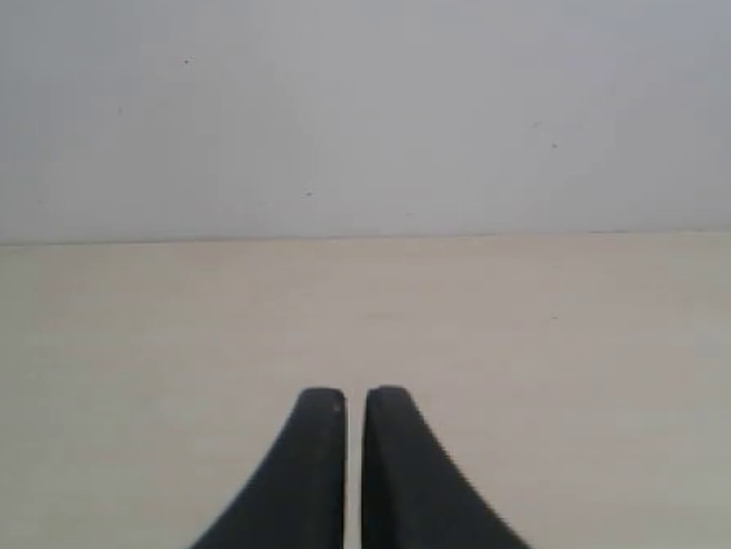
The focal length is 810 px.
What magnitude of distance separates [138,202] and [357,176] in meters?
0.20

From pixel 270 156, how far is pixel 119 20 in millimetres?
164

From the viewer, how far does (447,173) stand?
687mm

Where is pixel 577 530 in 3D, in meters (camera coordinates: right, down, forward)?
(0.103, 0.123, 0.406)

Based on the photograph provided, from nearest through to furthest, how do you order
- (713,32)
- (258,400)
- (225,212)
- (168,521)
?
(168,521) → (258,400) → (713,32) → (225,212)

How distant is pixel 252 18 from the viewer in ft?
2.08

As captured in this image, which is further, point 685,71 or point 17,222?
point 17,222

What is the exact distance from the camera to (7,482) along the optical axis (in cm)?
45.1

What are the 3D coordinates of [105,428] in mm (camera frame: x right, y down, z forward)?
(-154, 91, 487)

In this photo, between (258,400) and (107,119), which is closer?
(258,400)

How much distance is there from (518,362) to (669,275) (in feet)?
0.57

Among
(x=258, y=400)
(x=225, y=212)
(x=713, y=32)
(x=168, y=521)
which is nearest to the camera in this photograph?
(x=168, y=521)

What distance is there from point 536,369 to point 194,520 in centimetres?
23.1

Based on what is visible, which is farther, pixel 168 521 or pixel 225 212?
pixel 225 212

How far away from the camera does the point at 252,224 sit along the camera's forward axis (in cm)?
72.6

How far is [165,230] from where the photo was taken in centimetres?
73.5

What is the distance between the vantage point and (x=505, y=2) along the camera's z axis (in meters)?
0.61

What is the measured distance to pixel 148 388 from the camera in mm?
521

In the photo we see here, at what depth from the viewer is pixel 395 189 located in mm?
698

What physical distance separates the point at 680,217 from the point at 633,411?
272 mm

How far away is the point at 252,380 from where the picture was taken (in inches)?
20.63

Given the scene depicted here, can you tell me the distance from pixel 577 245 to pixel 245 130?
296 mm

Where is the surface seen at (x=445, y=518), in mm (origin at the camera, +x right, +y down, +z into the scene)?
(8, 24, 84)
